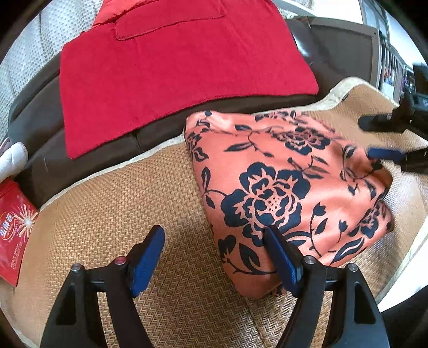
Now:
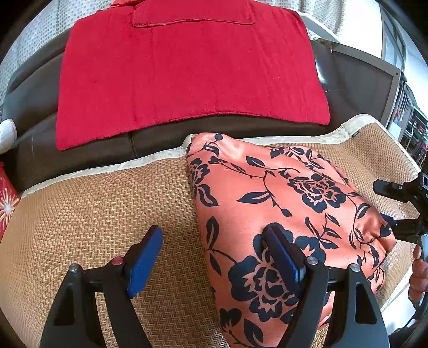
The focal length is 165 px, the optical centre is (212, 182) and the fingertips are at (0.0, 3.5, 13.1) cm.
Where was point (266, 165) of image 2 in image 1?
[253, 129]
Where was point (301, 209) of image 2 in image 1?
[284, 152]
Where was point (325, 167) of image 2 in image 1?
[310, 122]
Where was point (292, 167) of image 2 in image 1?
[276, 125]
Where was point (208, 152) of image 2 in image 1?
[200, 126]
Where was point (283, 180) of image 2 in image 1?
[267, 135]
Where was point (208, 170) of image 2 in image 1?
[200, 137]
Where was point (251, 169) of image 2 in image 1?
[238, 132]
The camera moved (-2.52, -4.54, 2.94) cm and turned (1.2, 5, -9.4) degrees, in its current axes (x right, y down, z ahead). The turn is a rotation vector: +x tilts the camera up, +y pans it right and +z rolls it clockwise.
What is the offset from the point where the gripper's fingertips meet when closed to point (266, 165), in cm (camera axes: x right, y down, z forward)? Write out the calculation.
Same point in image 1: (253, 129)
Lens distortion: too large to triangulate
Depth by eye ≈ 22.9 cm
Right of the camera ≈ 7.8 cm
Down from the camera ≈ -2.4 cm
Offset = (right, down, depth) - fingertips = (7.8, -2.4, 22.9) - (0.0, 3.5, 13.1) = (7.8, -5.9, 9.8) cm
If I closed now, would that point be between the fingertips? no
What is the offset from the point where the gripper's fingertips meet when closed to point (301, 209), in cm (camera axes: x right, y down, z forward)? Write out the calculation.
Same point in image 1: (284, 152)
Lens distortion: too large to triangulate
Depth by eye ≈ 15.7 cm
Right of the camera ≈ 9.6 cm
Down from the camera ≈ 2.8 cm
Offset = (right, down, depth) - fingertips = (9.6, 2.8, 15.7) - (0.0, 3.5, 13.1) = (9.6, -0.7, 2.6) cm
If I closed now, would that point be between the fingertips? no
